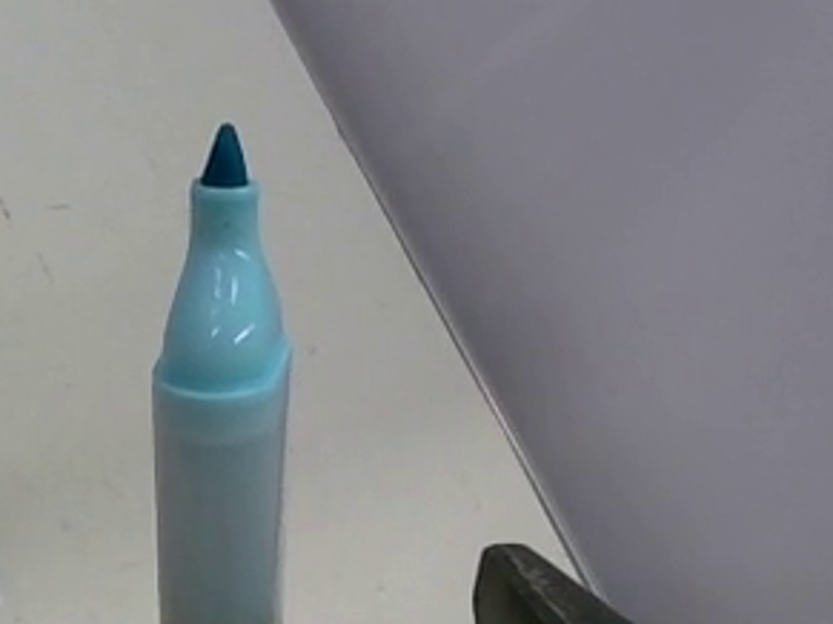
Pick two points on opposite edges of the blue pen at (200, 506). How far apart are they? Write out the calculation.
True span ≈ 1.4 cm
Edge pixels: (157, 505), (280, 509)
Span in the image = √((280 - 157)² + (509 - 505)²) = 123 px
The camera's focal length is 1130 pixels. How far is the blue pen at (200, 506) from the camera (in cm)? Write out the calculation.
Depth = focal length · true span / span in the image = 1130 · 1.4 / 123 = 12.9 cm
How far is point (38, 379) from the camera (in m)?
0.493
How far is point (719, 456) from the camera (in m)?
0.663
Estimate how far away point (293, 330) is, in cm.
61.1
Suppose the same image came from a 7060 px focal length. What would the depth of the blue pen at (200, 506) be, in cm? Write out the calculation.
Depth = focal length · true span / span in the image = 7060 · 1.4 / 123 = 80.4 cm
